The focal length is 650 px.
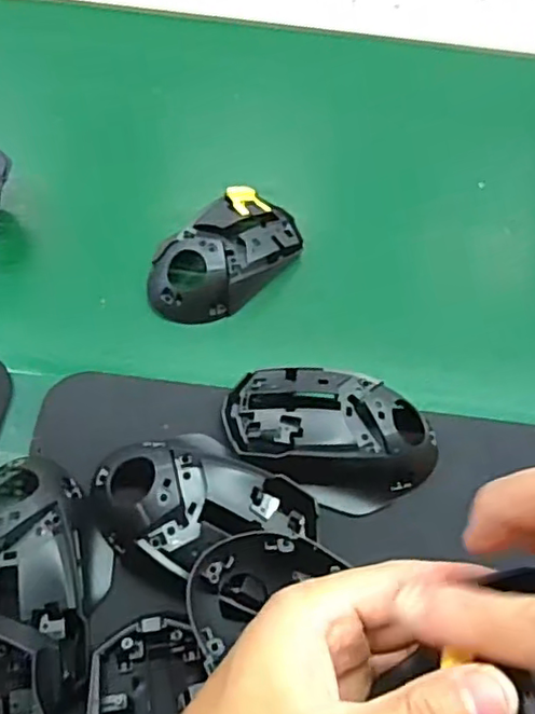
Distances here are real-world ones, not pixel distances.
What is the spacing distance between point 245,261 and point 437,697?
285mm

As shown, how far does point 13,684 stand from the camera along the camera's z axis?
0.916 feet

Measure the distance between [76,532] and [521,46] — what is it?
0.607m

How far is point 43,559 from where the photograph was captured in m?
0.294

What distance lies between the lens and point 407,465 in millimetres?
355

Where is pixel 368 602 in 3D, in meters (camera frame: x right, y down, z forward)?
(0.032, 0.078, 0.214)

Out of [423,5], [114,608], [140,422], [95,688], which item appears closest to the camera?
[95,688]

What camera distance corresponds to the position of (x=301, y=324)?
96.3 cm

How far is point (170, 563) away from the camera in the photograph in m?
0.307

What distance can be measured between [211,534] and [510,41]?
1.888 ft

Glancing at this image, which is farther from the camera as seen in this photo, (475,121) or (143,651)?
(475,121)

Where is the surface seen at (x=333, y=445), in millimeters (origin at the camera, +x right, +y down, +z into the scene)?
(34, 46, 340)

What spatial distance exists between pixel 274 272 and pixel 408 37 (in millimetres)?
345

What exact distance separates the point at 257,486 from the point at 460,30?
0.533 metres

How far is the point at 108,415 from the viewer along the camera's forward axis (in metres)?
0.366

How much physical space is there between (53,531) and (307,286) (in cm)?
67.8

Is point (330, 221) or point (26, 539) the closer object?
point (26, 539)

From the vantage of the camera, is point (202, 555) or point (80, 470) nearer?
point (202, 555)

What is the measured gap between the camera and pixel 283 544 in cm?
30.3

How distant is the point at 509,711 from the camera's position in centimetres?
17.8

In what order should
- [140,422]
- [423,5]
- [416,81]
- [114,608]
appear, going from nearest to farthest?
1. [114,608]
2. [140,422]
3. [423,5]
4. [416,81]

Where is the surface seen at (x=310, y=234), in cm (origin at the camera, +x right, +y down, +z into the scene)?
(5.9, -17.0, 89.8)

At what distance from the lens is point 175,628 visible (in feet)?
0.963
